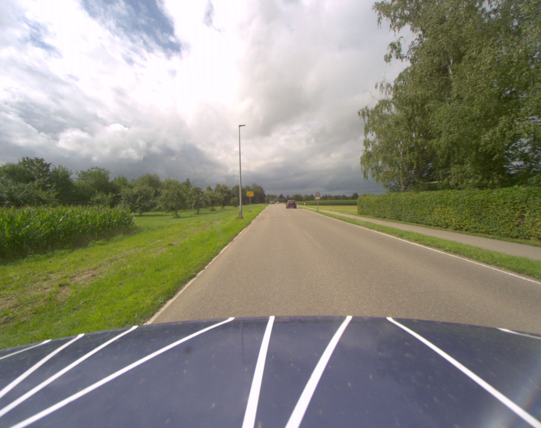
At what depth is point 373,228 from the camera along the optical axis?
11.8 meters

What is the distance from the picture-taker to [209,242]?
379 inches

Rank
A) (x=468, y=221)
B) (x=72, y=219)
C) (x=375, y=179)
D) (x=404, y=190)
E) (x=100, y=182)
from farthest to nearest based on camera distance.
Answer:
(x=100, y=182), (x=375, y=179), (x=404, y=190), (x=468, y=221), (x=72, y=219)

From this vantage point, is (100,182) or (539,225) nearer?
(539,225)

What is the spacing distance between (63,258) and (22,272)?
1.93 metres

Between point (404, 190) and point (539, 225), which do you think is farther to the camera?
point (404, 190)

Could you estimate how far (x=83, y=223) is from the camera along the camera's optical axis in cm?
1127

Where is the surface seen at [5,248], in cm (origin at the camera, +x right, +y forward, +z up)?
(-975, 860, -125)

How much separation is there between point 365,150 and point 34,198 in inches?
1240

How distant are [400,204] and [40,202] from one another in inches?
1288

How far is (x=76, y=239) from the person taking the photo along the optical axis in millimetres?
10877

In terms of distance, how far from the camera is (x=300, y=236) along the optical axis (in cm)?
1007

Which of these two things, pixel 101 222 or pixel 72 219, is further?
pixel 101 222

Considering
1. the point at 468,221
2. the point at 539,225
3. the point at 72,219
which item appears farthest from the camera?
the point at 468,221

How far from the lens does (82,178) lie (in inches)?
2031

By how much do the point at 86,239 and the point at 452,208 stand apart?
779 inches

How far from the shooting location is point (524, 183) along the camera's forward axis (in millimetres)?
11124

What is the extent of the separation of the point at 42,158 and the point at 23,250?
50.8m

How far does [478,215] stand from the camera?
450 inches

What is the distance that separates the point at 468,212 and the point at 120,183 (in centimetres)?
6927

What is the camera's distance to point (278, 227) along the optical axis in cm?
1332

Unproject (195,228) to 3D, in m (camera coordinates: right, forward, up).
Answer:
(-5.04, 15.50, -0.94)

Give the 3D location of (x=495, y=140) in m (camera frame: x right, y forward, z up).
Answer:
(10.26, 10.12, 3.36)
